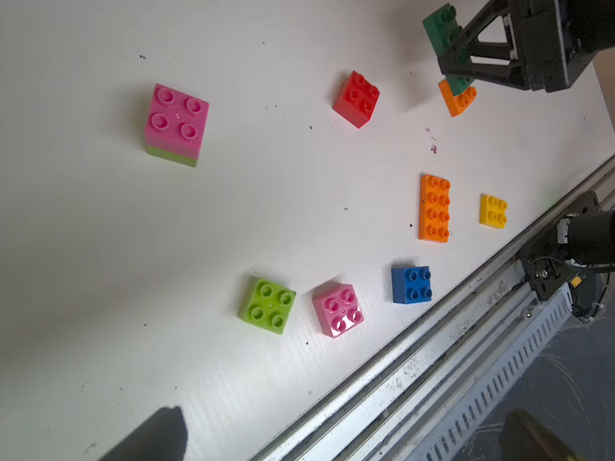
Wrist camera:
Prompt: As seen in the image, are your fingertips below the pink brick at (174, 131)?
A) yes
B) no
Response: A)

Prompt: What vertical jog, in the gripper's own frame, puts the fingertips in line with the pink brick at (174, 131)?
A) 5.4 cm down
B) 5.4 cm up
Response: B)

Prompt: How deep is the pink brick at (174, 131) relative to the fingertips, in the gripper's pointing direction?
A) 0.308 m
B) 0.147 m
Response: B)

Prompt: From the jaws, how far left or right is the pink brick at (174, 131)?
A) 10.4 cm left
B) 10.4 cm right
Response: A)

